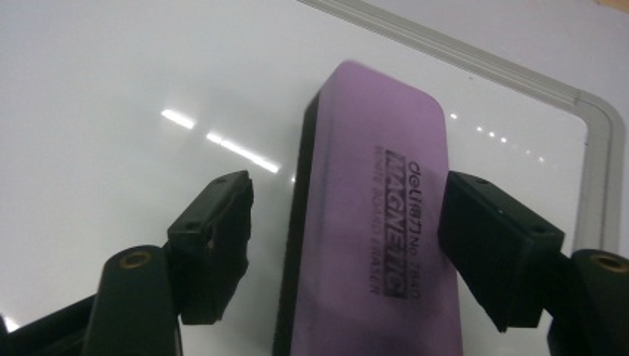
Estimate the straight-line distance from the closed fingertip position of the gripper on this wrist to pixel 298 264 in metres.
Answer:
0.034

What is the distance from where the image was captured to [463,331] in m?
0.122

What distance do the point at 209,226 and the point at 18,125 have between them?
0.134m

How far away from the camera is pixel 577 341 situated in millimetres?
56

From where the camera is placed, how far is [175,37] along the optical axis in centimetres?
16.6

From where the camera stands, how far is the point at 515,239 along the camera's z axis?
0.067 m

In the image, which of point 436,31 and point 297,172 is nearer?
point 297,172

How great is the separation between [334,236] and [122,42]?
0.501 ft

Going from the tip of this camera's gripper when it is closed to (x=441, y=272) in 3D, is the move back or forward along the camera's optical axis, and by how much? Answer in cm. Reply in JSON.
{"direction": "back", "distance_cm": 2.0}

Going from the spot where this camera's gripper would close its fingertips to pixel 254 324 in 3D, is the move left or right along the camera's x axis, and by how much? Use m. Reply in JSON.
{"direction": "left", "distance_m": 0.031}

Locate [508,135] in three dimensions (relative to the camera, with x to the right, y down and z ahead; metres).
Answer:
(0.096, -0.021, 0.158)

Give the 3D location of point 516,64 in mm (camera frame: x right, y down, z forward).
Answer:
(120, -67, 189)

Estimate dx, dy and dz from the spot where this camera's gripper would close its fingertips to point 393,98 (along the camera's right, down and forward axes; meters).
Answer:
(0.023, -0.038, 0.016)

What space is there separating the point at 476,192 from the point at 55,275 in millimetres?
146

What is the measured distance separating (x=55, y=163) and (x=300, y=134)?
10.5 cm

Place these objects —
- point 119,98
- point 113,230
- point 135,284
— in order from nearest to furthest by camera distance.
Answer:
1. point 135,284
2. point 113,230
3. point 119,98

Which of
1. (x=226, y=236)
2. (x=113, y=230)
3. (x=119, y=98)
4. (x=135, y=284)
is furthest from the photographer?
(x=119, y=98)

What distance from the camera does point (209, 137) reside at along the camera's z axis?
14.5cm

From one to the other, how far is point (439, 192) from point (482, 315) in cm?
5.0

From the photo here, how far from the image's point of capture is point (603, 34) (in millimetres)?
207

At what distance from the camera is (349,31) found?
17.6cm

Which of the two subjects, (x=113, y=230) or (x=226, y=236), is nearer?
(x=226, y=236)

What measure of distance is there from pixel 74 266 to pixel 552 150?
215mm

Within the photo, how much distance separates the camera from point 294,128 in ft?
0.494

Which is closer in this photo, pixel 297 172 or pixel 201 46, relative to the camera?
pixel 297 172

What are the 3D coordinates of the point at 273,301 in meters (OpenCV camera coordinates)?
(-0.015, 0.047, 0.121)

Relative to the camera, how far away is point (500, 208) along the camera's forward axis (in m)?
0.074
